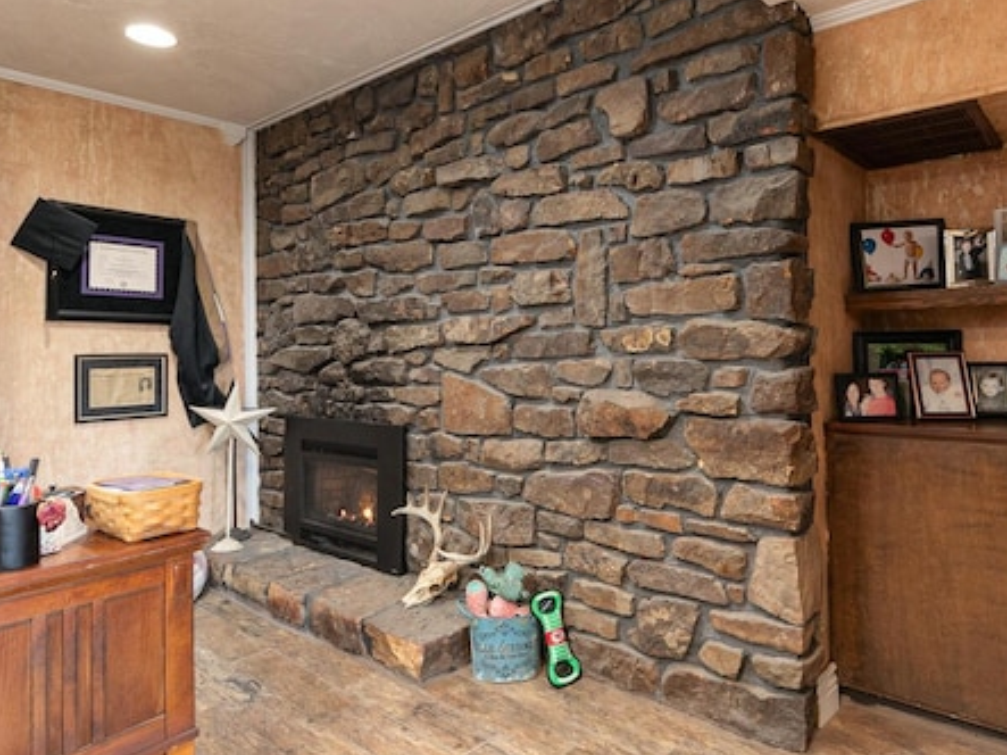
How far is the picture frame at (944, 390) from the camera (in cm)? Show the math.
Endpoints: (941, 353), (941, 419)
True size ≈ 22.2 cm
Apparent size = 419 − 353 = 66 px
Focal length ≈ 710 px
Distance from the camera = focal length × true size ÷ apparent size = 710 × 22.2 ÷ 66 = 238.8 cm
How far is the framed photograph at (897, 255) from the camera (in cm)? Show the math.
Endpoints: (851, 255), (944, 255)
True size ≈ 32.2 cm
Apparent size = 944 − 851 = 93 px
Distance from the camera = focal length × true size ÷ apparent size = 710 × 32.2 ÷ 93 = 245.8 cm
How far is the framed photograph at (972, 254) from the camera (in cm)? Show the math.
Endpoints: (968, 228), (968, 285)
True size ≈ 18.9 cm
Apparent size = 285 − 228 = 57 px
Distance from the camera = focal length × true size ÷ apparent size = 710 × 18.9 ÷ 57 = 235.4 cm
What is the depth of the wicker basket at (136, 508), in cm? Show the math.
Endpoints: (86, 514), (200, 502)
True size ≈ 25.4 cm
Apparent size = √((200 − 86)² + (514 − 502)²) = 115 px
Distance from the camera = focal length × true size ÷ apparent size = 710 × 25.4 ÷ 115 = 156.8 cm
